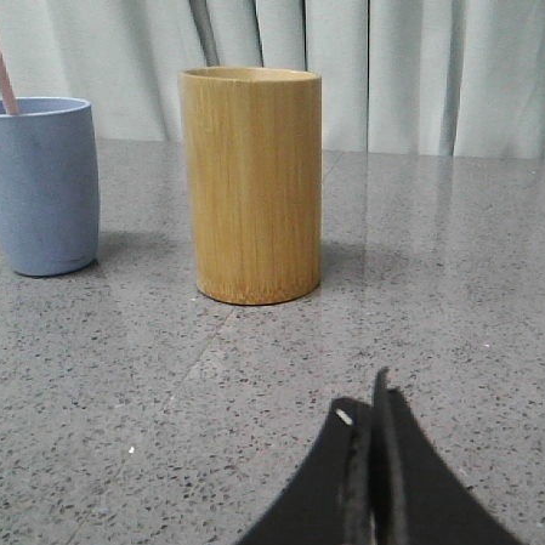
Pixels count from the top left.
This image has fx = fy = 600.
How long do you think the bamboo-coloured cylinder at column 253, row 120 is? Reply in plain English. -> Measured along its longest side, the bamboo-coloured cylinder at column 253, row 120 is about 14.8 cm.
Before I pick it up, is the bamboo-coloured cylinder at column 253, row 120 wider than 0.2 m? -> No.
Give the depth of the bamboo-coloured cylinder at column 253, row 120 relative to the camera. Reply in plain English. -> The range from the camera to the bamboo-coloured cylinder at column 253, row 120 is 31.6 cm.
